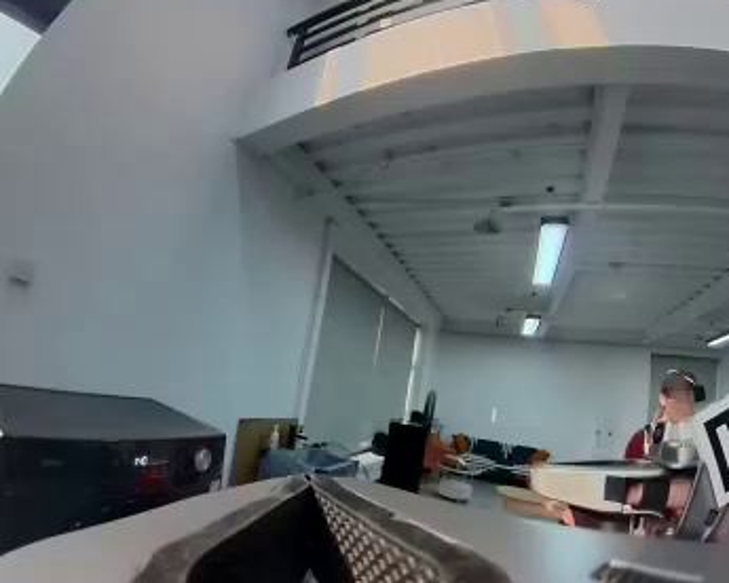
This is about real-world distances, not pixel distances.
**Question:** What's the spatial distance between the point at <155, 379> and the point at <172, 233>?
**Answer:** I get 0.76 meters.

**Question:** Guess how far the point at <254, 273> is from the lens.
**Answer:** The camera is 2.00 meters from the point at <254, 273>.

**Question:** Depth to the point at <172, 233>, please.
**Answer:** About 1.44 meters.

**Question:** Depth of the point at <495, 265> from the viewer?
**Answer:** Its depth is about 3.89 meters.

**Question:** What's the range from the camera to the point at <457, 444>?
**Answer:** The camera is 5.58 meters from the point at <457, 444>.

